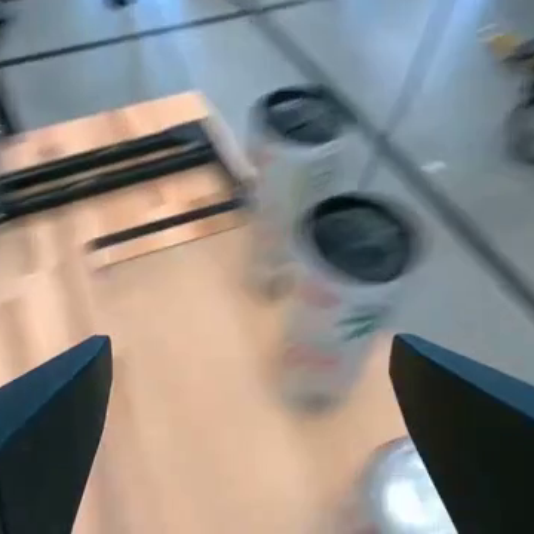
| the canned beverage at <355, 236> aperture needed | 0.049 meters. |
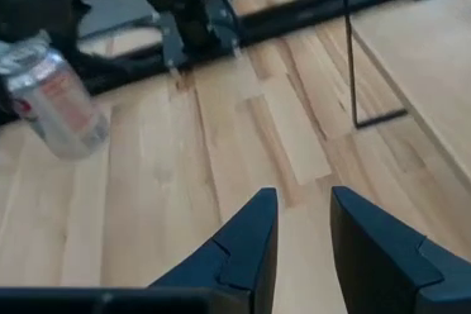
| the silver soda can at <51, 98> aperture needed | 0.063 meters. |
